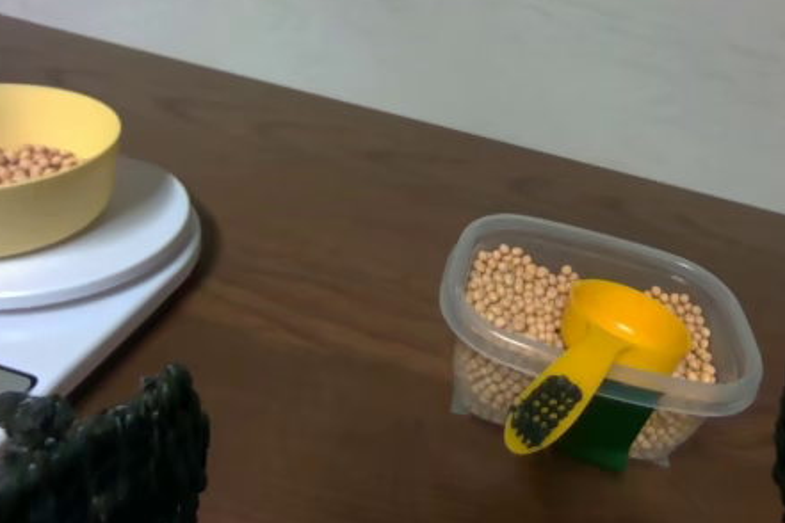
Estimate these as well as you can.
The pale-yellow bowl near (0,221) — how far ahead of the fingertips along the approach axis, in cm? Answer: Approx. 15.6 cm.
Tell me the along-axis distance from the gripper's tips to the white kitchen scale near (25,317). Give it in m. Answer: That'd be 0.154 m.
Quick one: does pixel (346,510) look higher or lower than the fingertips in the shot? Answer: In the shot, pixel (346,510) appears lower than the fingertips.
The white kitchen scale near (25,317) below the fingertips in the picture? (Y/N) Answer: N.
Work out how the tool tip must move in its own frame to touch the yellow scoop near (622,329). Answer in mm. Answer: In the end effector's own frame, reaching the yellow scoop near (622,329) takes a move of 70 mm to the right, 99 mm down and 169 mm forward.
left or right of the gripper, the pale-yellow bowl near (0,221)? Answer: My answer: left.
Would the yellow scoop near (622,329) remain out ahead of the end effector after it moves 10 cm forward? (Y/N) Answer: Y.
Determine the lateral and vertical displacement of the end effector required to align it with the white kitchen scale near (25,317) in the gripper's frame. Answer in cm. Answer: The in-plane displacement from the gripper axis to the white kitchen scale near (25,317) amounts to 21.6 cm to the left and 8.4 cm down.
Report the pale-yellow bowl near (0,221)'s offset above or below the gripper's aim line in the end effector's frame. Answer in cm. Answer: The gripper's vertical error to the pale-yellow bowl near (0,221), expressed in its own frame, is 3.5 cm down.
